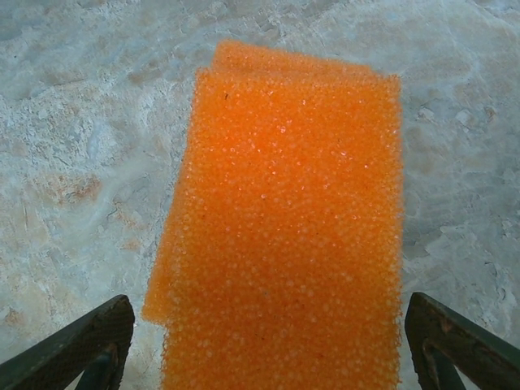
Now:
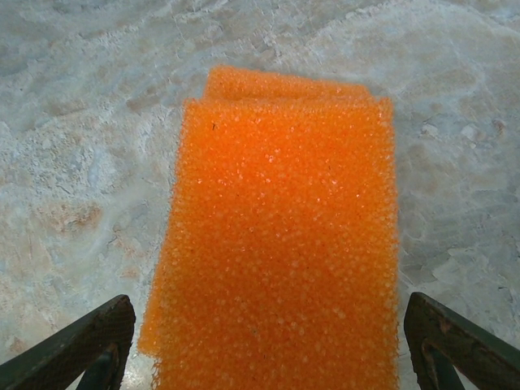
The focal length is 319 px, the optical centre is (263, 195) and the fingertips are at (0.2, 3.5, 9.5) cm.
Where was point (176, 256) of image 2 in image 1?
[188, 221]
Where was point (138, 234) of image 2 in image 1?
[139, 207]
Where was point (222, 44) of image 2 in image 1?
[226, 21]
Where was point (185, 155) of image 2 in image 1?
[197, 123]
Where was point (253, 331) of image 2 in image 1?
[263, 293]
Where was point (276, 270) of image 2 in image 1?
[287, 236]
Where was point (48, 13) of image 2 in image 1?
out of view
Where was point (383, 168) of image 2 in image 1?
[389, 142]
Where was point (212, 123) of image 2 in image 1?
[224, 93]
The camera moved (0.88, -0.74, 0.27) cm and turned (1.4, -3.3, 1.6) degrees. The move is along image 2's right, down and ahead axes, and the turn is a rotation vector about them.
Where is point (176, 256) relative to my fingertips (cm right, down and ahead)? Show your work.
In image 1: (188, 221)
Lens distortion: small
With the camera's turn undone = (188, 221) rotated by (-1.4, 3.3, -1.6) degrees = (208, 230)
Shift in x = 208 − 176 = 32 px
Pixels from centre = 208 − 263 = -55 px
Depth = (focal length × move right − pixels from centre × move ahead) ÷ shift = (319 × 0.88 − (-55) × 0.27) ÷ 32 = (280.72 − (-14.85)) ÷ 32 = 295.57 ÷ 32 = 9.2 cm
Right of the camera = (x − centre x) × depth ÷ focal length = (176 − 263) × 9.2 ÷ 319 = -2.5 cm
Down from the camera = (y − centre y) × depth ÷ focal length = (256 − 195) × 9.2 ÷ 319 = 1.8 cm
Offset = (right, down, depth) − fingertips = (-2.5, 1.8, 9.2) − (0.2, 3.5, 9.5) = (-2.7, -1.7, -0.3) cm
Between the fingers? maybe
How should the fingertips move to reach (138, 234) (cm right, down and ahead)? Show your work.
In image 1: (139, 207)
Lens distortion: small
With the camera's turn undone = (139, 207) rotated by (-1.4, 3.3, -1.6) degrees = (160, 218)
Shift in x = 160 − 138 = 22 px
Pixels from centre = 160 − 263 = -103 px
Depth = (focal length × move right − pixels from centre × move ahead) ÷ shift = (319 × 0.88 − (-103) × 0.27) ÷ 22 = (280.72 − (-27.81)) ÷ 22 = 308.53 ÷ 22 = 14.0 cm
Right of the camera = (x − centre x) × depth ÷ focal length = (138 − 263) × 14.0 ÷ 319 = -5.5 cm
Down from the camera = (y − centre y) × depth ÷ focal length = (234 − 195) × 14.0 ÷ 319 = 1.7 cm
Offset = (right, down, depth) − fingertips = (-5.5, 1.7, 14.0) − (0.2, 3.5, 9.5) = (-5.7, -1.8, 4.5) cm
Between the fingers? no
